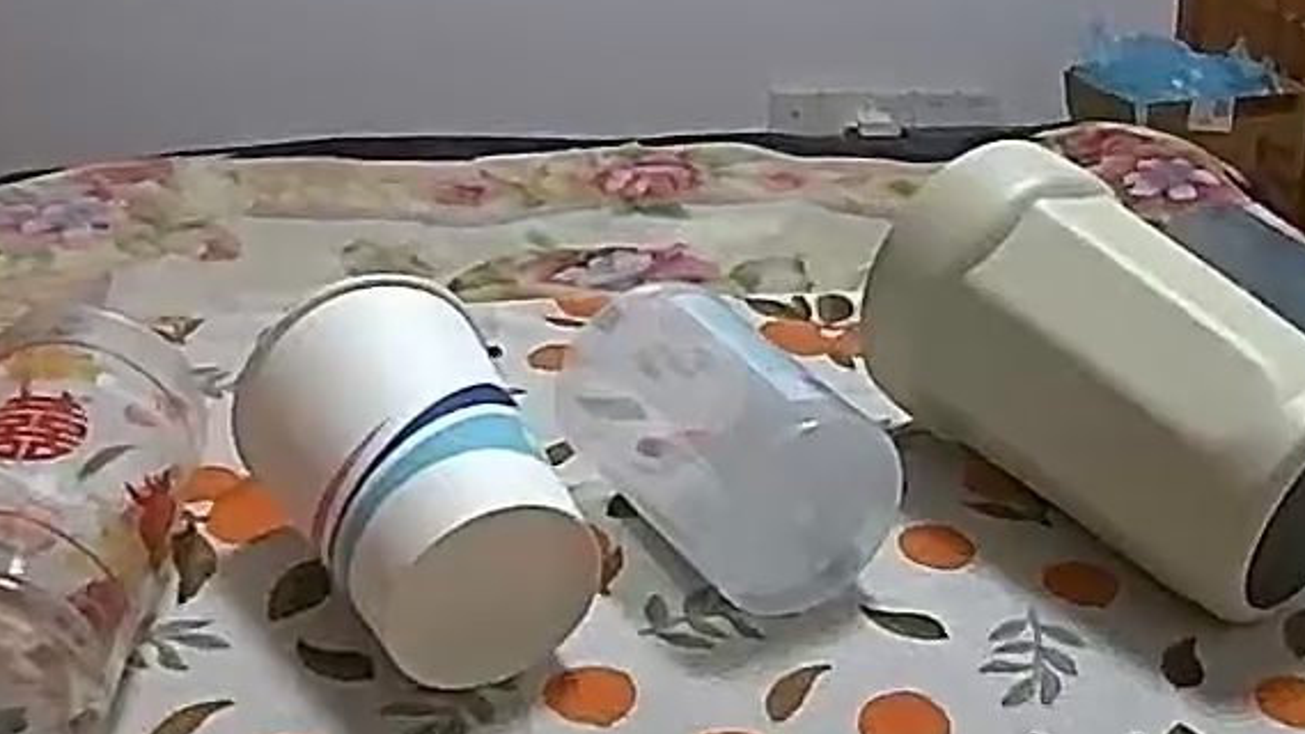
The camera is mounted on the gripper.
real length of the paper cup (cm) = 10.3
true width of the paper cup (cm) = 5.4
